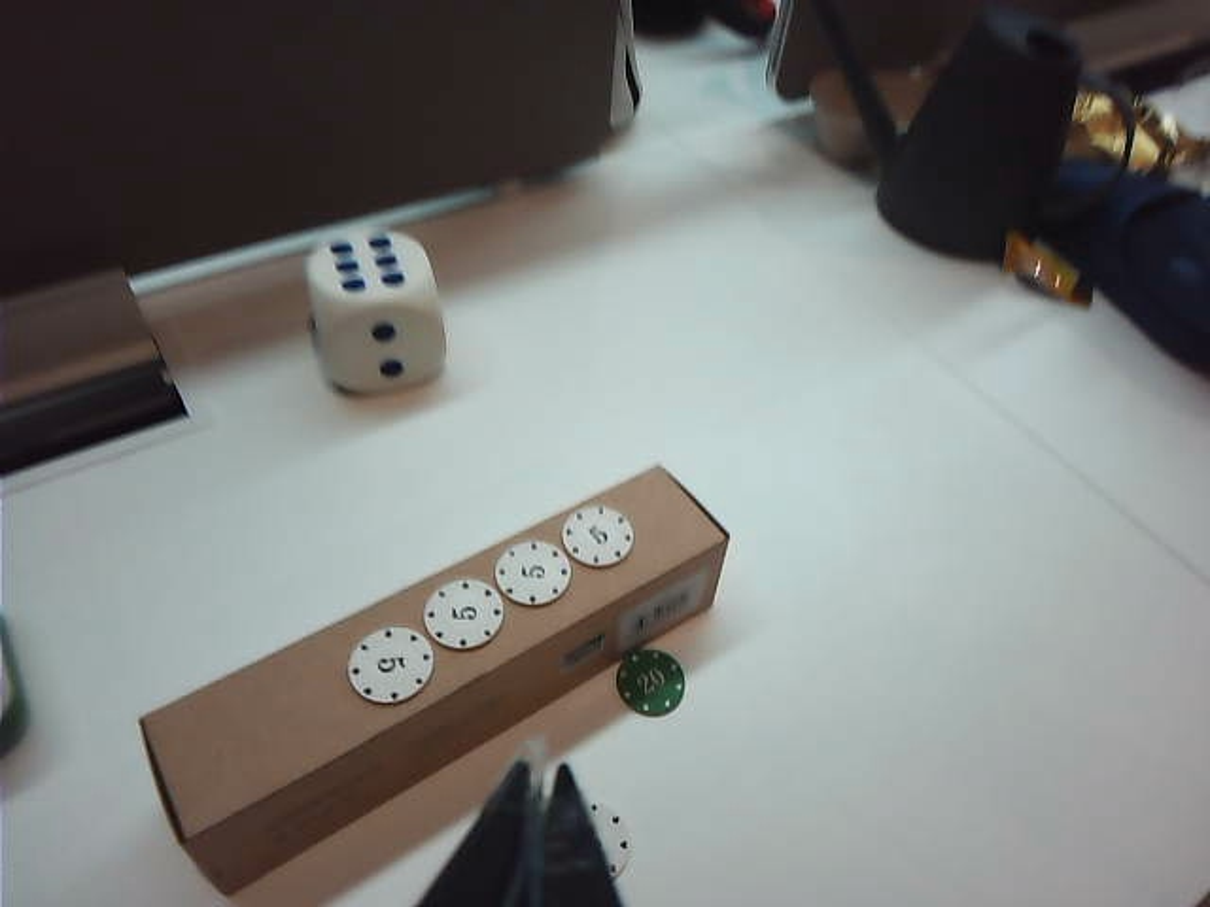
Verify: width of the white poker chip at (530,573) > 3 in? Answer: No.
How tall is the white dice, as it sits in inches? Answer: Around 3.2 in.
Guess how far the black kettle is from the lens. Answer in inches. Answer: Around 28.5 in.
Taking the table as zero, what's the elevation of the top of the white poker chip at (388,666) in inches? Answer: Around 2.7 in.
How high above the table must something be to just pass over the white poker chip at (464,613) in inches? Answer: Around 2.7 in.
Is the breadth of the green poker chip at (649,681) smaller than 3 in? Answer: Yes.
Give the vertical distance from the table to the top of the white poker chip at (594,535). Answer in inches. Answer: Around 2.8 in.
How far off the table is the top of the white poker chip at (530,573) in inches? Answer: Around 2.7 in.
